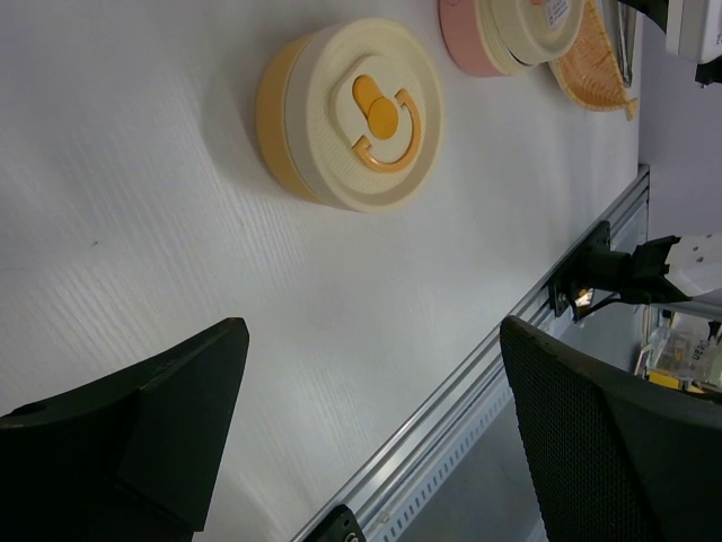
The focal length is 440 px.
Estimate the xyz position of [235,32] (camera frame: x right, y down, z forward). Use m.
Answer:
(-0.079, -0.144, 0.263)

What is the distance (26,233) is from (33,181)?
26mm

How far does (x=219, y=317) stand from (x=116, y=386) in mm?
212

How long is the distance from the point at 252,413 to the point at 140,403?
260 mm

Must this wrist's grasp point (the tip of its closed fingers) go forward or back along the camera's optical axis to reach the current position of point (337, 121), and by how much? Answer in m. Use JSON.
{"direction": "forward", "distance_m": 0.102}

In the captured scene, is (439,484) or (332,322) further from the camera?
(439,484)

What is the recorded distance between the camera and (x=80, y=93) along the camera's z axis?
21.7cm

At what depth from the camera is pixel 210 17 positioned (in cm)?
25.2

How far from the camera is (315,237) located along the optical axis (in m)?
0.34

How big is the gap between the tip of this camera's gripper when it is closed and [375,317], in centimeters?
25.0

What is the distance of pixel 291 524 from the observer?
1.237ft

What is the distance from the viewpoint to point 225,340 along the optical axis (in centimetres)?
12.8

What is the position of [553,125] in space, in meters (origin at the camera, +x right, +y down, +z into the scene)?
(0.235, -0.184, 0.552)

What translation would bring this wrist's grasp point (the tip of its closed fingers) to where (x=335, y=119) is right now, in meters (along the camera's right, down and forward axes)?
(-0.019, -0.106, 0.101)

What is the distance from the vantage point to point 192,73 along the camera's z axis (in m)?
0.25

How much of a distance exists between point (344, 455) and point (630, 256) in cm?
50.8

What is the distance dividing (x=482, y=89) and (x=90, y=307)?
15.28 inches

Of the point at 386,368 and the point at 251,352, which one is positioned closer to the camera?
the point at 251,352

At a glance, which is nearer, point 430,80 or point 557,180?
point 430,80

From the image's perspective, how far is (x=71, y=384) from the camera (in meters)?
0.24

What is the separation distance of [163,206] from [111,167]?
0.03 meters

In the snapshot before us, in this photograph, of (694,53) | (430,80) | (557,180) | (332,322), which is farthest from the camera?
(557,180)

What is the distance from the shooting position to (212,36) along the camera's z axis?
0.835 ft

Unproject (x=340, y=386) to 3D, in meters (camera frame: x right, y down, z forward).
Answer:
(-0.023, 0.100, 0.384)

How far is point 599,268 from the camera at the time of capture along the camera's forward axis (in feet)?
2.13

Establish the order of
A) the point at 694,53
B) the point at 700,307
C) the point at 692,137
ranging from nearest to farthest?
the point at 694,53 → the point at 692,137 → the point at 700,307

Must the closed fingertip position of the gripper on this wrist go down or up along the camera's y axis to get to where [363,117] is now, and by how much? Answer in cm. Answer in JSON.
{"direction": "up", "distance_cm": 11.0}
